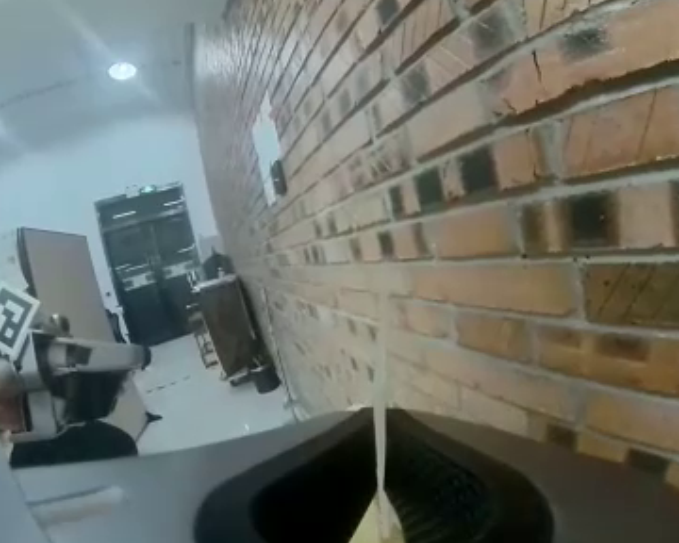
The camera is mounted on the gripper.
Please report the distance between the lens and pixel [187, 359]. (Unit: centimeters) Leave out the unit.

395.8

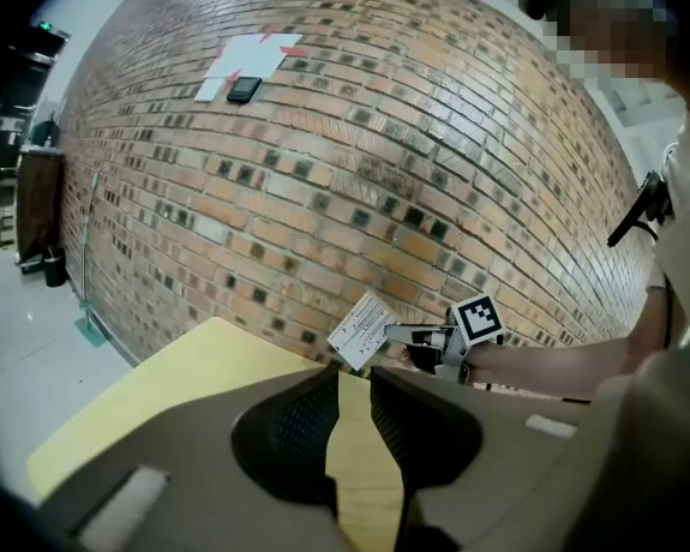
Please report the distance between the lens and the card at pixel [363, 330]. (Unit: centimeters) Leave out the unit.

34.3

